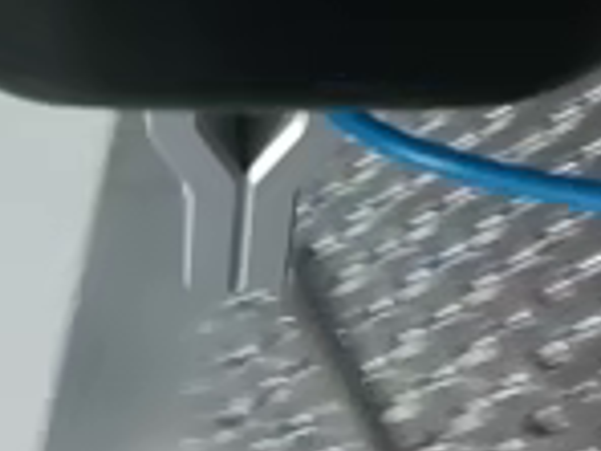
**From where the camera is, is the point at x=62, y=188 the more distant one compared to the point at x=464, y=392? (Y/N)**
Y

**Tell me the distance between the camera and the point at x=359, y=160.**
Roughly 41.3 cm.

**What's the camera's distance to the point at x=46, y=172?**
About 43.6 cm.

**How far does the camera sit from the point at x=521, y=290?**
38.4 cm, roughly.

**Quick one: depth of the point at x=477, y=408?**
The depth is 37.1 cm.

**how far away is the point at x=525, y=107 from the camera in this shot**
41.1 cm from the camera.

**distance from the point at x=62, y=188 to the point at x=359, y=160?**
My estimate is 10.5 cm.

